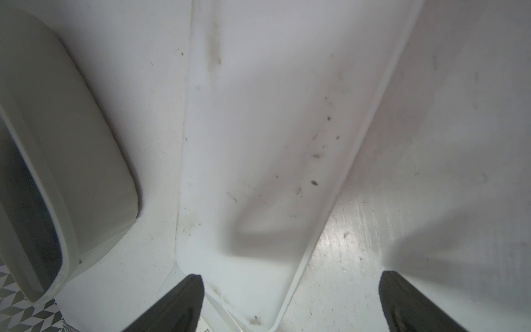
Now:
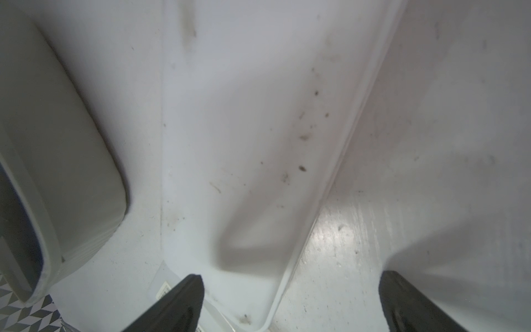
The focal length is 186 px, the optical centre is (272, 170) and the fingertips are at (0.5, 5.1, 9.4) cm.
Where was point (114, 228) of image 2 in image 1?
[125, 231]
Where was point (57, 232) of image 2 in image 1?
[77, 234]
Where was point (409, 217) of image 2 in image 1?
[410, 226]
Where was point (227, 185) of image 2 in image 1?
[243, 195]
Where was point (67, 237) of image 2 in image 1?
[85, 239]
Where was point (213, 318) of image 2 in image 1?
[223, 319]
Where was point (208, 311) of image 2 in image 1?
[218, 314]
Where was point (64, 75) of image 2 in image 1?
[84, 85]
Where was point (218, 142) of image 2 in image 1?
[234, 155]
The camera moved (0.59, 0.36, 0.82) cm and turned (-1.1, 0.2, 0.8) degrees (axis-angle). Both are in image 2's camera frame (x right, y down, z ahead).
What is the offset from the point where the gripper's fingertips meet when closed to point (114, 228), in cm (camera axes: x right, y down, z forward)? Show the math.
Same point in image 1: (125, 231)
Lens distortion: small
Without the rotation = (125, 231) rotated by (1.1, -0.2, -0.8) degrees = (126, 229)
Disparity in x = 126 - 114 = 12 px
Pixels from centre = 126 - 272 = -146 px
Depth = (focal length · move right - pixels from centre · move ahead) / disparity = (186 · 0.59 - (-146) · 0.82) / 12 = (109.74 - (-119.72)) / 12 = 229.46 / 12 = 19.1 cm
Right of the camera ≈ -16.4 cm
Down from the camera ≈ 5.6 cm
Offset = (right, down, depth) - fingertips = (-16.4, 5.6, 19.1) - (0.5, 5.1, 9.4) = (-16.9, 0.5, 9.7) cm
Would closing now pinch that exact spot? no
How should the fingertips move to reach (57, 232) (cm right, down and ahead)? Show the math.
Same point in image 1: (77, 234)
Lens distortion: small
Without the rotation = (77, 234) rotated by (1.1, -0.2, -0.8) degrees = (78, 233)
Disparity in x = 78 - 57 = 21 px
Pixels from centre = 78 - 272 = -194 px
Depth = (focal length · move right - pixels from centre · move ahead) / disparity = (186 · 0.59 - (-194) · 0.82) / 21 = (109.74 - (-159.08)) / 21 = 268.82 / 21 = 12.8 cm
Right of the camera ≈ -14.9 cm
Down from the camera ≈ 4.0 cm
Offset = (right, down, depth) - fingertips = (-14.9, 4.0, 12.8) - (0.5, 5.1, 9.4) = (-15.4, -1.1, 3.4) cm
Would closing now pinch that exact spot? no
